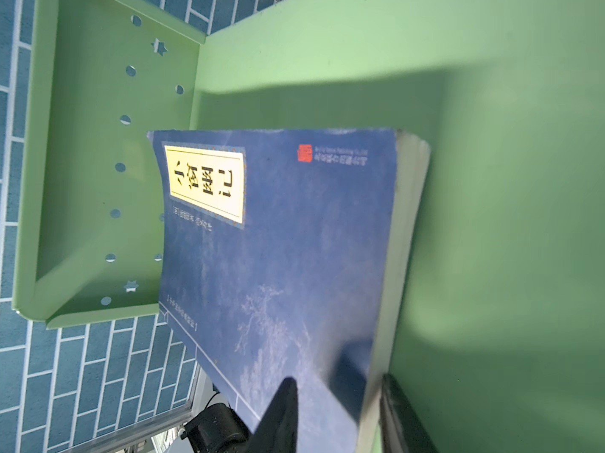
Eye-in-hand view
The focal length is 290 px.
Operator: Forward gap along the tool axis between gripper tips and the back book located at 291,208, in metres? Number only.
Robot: 0.03
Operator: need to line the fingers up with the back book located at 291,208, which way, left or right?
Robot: left
